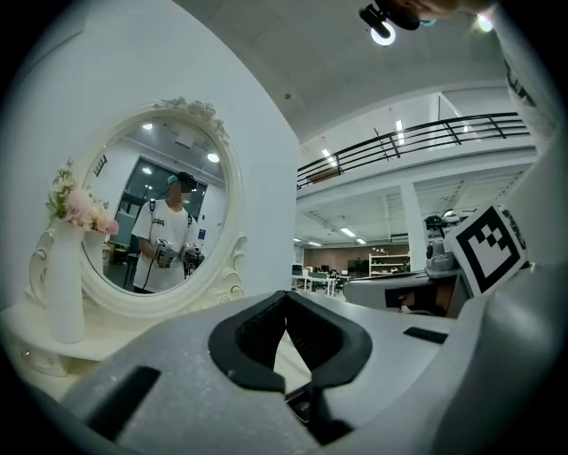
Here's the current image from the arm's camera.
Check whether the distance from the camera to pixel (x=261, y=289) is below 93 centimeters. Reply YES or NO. YES
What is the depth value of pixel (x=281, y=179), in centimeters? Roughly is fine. 72 centimeters from the camera.
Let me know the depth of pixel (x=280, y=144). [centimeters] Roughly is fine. I'd estimate 76 centimeters.
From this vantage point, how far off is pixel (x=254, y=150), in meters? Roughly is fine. It's 0.56 meters away.
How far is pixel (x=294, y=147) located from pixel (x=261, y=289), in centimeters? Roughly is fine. Around 93 centimeters.
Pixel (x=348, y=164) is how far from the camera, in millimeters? That's 2850 millimeters.
